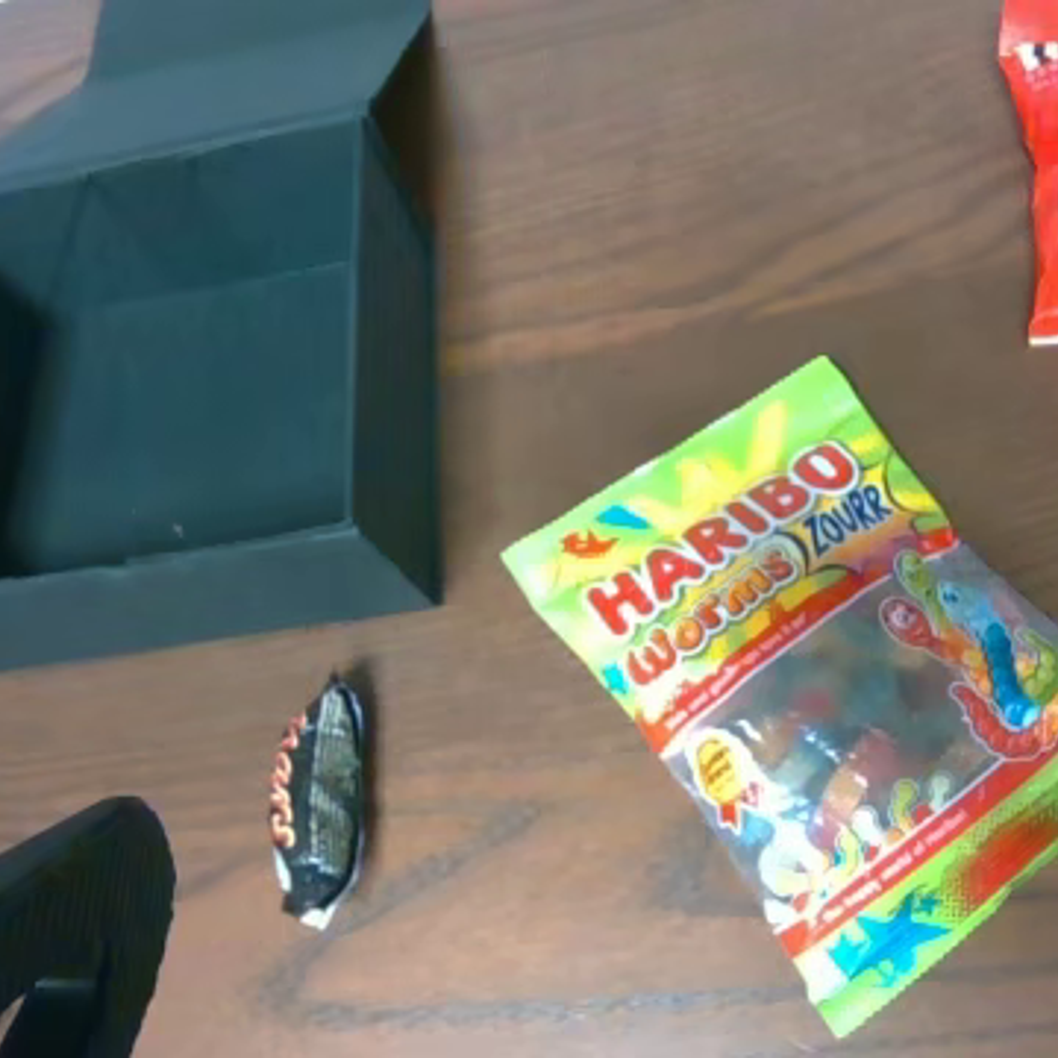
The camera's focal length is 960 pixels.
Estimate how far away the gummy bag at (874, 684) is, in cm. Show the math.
Real size: about 17.9 cm
Endpoints: (700, 435), (1014, 882)
Size in the image = sqrt((1014 - 700)^2 + (882 - 435)^2) = 546 px
Depth = focal length * real size / size in the image = 960 * 17.9 / 546 = 31.5 cm
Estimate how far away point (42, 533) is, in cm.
40.5
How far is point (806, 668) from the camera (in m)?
0.30
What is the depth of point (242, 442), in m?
0.41
